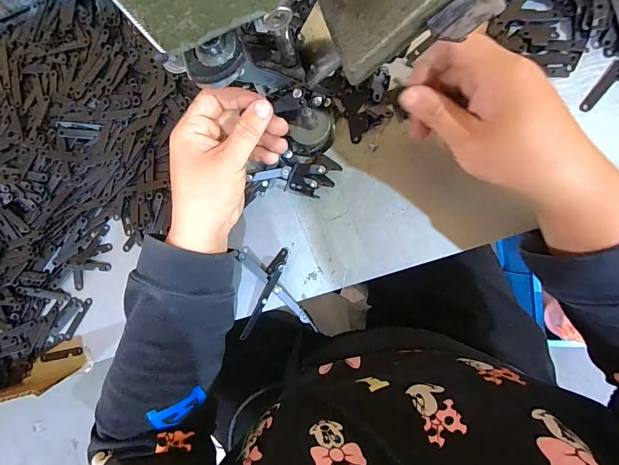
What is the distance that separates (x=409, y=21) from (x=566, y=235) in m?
0.19

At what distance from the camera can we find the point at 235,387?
19.98 inches

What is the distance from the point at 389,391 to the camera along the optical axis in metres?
0.33

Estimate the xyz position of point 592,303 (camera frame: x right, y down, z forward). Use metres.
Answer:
(0.193, 0.049, 0.267)

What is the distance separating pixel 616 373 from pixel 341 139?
281mm

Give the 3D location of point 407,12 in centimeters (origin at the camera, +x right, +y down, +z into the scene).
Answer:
(3.9, -9.0, 15.1)

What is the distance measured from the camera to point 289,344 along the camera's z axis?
1.688 feet

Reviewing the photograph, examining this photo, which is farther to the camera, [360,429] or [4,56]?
[4,56]

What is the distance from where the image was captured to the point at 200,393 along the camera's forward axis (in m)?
0.31

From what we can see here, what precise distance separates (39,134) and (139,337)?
245 mm

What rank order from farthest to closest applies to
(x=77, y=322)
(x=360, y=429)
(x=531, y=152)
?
(x=77, y=322)
(x=360, y=429)
(x=531, y=152)

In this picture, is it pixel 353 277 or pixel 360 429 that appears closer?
pixel 360 429

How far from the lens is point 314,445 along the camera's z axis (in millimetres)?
280

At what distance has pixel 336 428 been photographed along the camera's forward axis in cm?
29.5

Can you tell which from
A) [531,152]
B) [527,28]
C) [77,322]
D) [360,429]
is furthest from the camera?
[77,322]

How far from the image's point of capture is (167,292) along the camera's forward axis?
276mm

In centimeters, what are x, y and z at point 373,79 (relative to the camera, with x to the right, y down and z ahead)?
(5.6, -13.7, 32.9)

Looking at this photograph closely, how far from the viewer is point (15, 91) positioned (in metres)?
0.35

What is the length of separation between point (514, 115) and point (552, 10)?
18.5 cm

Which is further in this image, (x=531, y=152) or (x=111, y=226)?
(x=111, y=226)

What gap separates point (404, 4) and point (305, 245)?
0.22m

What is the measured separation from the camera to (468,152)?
243mm

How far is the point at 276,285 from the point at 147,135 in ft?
0.65
